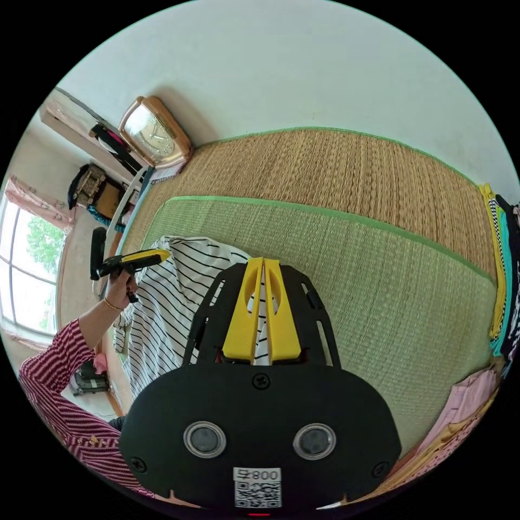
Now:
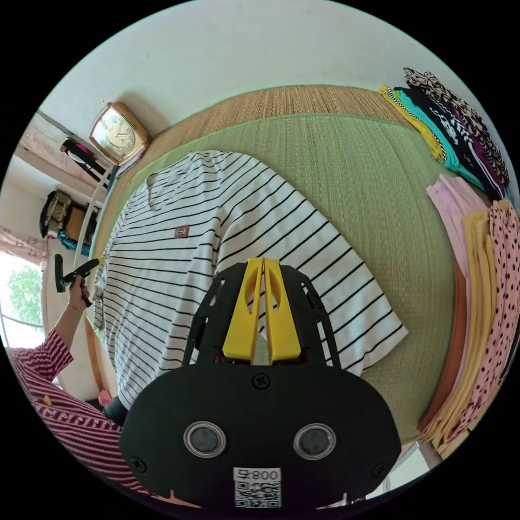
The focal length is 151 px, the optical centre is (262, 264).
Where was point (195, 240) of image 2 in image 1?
hidden
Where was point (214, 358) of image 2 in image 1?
on the gripper
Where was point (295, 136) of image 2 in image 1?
[390, 287]
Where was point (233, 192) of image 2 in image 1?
hidden
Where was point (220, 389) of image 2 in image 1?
on the gripper
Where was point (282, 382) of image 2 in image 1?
on the gripper
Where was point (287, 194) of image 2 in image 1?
hidden
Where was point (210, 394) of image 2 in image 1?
on the gripper
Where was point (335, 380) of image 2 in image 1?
on the gripper
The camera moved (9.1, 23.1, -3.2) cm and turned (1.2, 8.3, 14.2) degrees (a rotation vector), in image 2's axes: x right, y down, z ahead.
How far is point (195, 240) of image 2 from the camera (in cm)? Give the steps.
Same point in image 1: hidden, so can't triangulate
Depth by eye ≈ 23.3 cm
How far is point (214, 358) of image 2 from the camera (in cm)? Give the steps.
Same point in image 1: it moves with the camera, so can't triangulate
Depth by eye ≈ 5.6 cm
